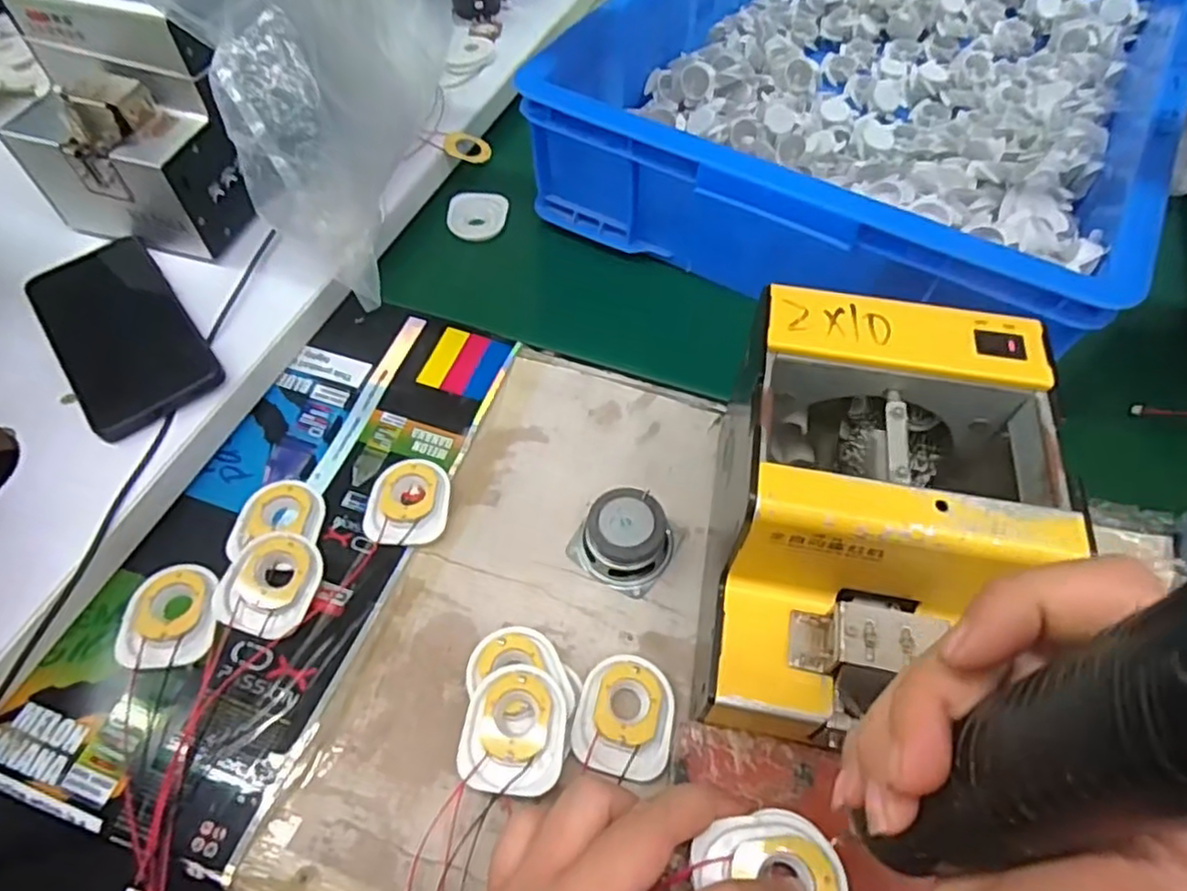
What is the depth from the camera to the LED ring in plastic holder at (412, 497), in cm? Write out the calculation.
Opposite edges: (367, 503), (449, 503)
True size across the line of sight ~ 5.1 cm
Size in pixels = 449 - 367 = 82 px
Focal length ~ 690 px
Depth = focal length * true size / size in pixels = 690 * 5.1 / 82 = 42.9 cm
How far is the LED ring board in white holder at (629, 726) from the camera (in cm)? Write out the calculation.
Opposite edges: (622, 654), (622, 781)
True size across the line of sight ~ 6.5 cm
Size in pixels = 781 - 654 = 127 px
Depth = focal length * true size / size in pixels = 690 * 6.5 / 127 = 35.3 cm
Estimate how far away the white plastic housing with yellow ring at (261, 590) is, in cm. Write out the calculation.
Opposite edges: (294, 534), (246, 634)
True size across the line of sight ~ 6.3 cm
Size in pixels = sqrt((294 - 246)**2 + (634 - 534)**2) = 111 px
Depth = focal length * true size / size in pixels = 690 * 6.3 / 111 = 39.2 cm
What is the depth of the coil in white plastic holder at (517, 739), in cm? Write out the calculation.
Opposite edges: (516, 664), (516, 797)
True size across the line of sight ~ 6.5 cm
Size in pixels = 797 - 664 = 133 px
Depth = focal length * true size / size in pixels = 690 * 6.5 / 133 = 33.7 cm
